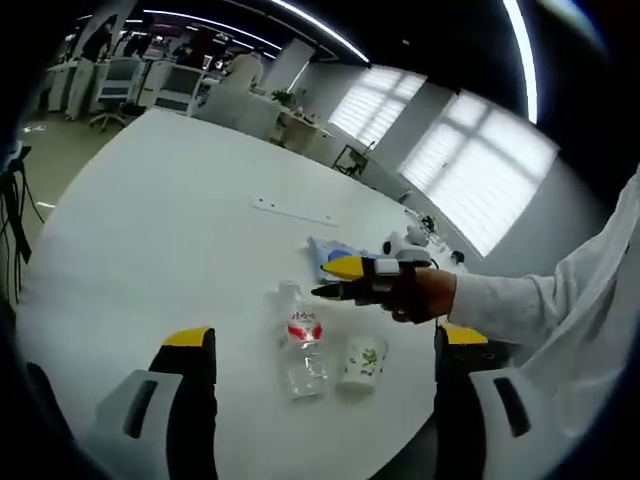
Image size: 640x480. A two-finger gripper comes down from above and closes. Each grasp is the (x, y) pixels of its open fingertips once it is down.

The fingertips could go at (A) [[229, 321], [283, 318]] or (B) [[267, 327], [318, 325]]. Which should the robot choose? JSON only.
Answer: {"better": "B", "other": "finger_hits_object"}

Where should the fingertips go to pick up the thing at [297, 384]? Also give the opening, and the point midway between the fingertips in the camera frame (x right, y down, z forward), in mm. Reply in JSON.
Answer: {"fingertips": [[267, 328], [323, 344]], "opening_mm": 84, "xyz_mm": [-39, 132, 258]}

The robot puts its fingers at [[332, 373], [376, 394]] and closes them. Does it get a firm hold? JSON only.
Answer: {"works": true}

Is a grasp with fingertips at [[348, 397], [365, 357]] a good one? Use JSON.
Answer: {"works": false, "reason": "finger_hits_object"}

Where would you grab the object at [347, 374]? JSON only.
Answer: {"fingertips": [[336, 348], [381, 374]]}

